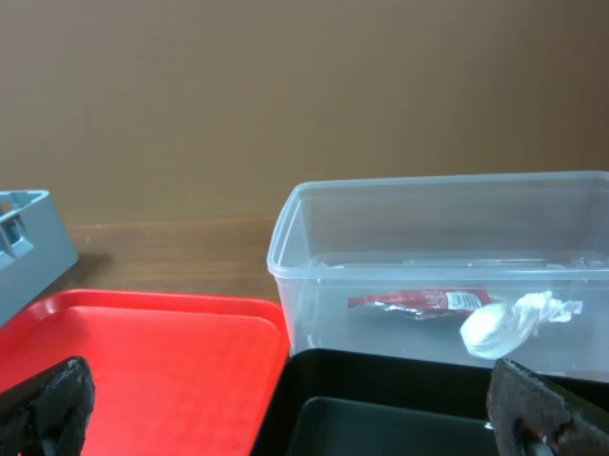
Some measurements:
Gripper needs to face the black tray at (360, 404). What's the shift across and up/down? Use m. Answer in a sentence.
Shift 0.051 m to the right and 0.176 m down.
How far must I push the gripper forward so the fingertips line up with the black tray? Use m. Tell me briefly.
Approximately 0.152 m.
